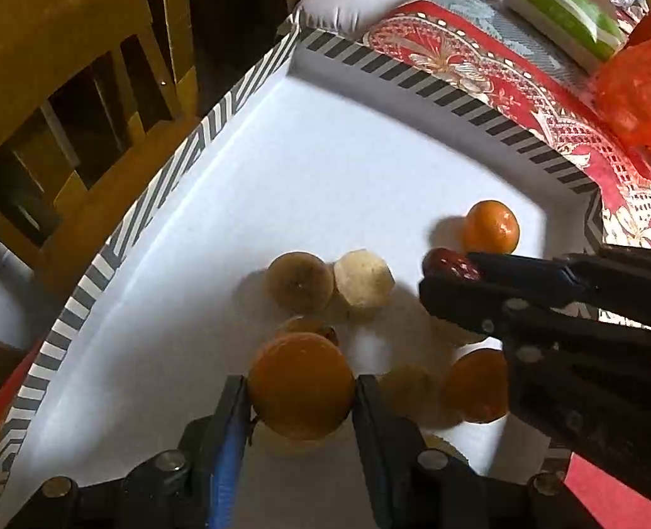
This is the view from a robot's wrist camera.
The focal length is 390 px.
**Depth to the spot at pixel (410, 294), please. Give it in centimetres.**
19.0 centimetres.

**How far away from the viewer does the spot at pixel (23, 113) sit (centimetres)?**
33.3 centimetres.

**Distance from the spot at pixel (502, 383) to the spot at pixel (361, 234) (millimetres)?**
101 millimetres.

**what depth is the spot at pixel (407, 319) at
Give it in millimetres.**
185 millimetres.

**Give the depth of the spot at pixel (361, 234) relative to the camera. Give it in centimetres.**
19.9 centimetres.

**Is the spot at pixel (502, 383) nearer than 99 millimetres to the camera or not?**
No.

